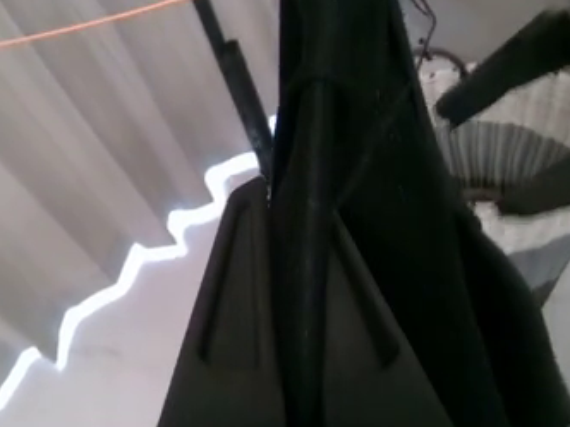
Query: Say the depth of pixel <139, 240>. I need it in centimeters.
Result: Around 147.2 centimeters.
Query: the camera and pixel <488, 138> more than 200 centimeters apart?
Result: No.
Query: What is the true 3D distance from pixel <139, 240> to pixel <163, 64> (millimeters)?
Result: Around 470 millimeters.
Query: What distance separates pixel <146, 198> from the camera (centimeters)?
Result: Around 143.5 centimeters.
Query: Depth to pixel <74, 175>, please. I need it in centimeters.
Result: Around 125.8 centimeters.
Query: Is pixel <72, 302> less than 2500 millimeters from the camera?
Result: Yes.
